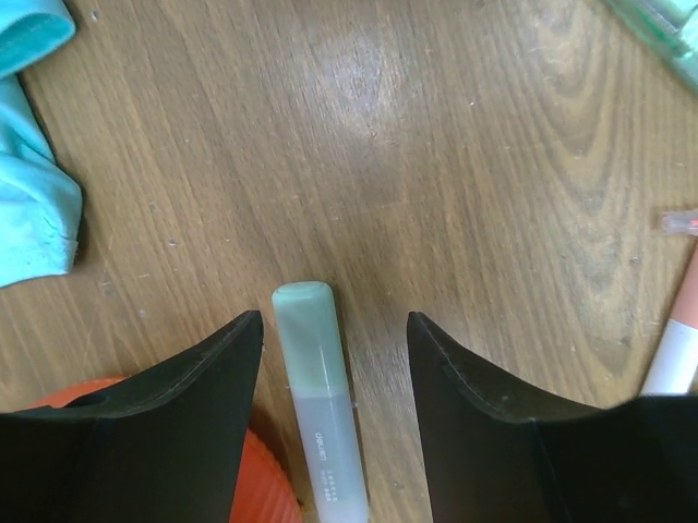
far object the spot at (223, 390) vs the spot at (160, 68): spot at (160, 68)
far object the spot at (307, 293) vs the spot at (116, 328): spot at (116, 328)
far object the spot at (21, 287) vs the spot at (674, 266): spot at (21, 287)
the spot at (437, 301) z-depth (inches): 6.7
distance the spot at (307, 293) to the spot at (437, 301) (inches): 2.0
